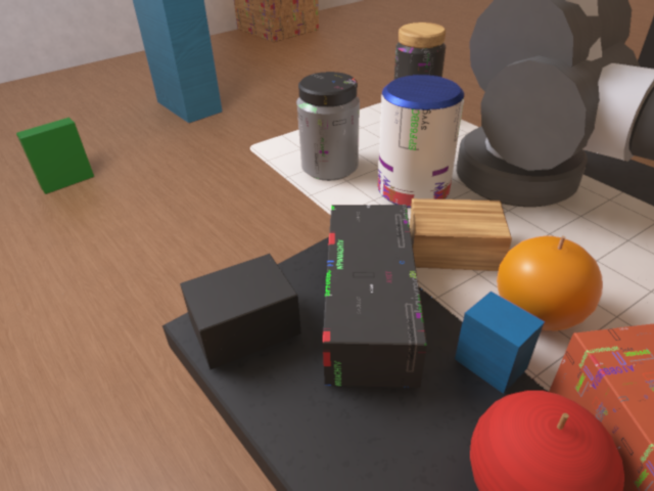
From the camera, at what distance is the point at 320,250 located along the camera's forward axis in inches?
17.86

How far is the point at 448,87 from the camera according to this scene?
0.456 meters

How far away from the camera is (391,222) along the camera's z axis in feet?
1.332

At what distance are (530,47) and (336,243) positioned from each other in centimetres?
23.0

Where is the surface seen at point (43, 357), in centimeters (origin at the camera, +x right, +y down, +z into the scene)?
(-69.5, 27.4, 120.4)

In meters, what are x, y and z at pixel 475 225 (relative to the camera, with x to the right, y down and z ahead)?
(0.122, -0.016, 0.413)

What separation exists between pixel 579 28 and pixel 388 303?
267 millimetres

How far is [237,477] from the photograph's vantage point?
965 mm

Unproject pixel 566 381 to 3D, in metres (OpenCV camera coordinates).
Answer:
(0.144, 0.081, 0.303)

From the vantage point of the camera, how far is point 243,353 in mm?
358

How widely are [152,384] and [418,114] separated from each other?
3.134ft

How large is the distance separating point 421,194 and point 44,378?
3.519 feet

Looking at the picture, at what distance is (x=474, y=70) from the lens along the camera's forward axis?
463mm

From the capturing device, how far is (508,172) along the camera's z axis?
48.2cm

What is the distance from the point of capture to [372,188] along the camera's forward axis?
53.0 centimetres

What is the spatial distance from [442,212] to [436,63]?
264 mm

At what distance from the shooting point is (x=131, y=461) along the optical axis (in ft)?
3.257
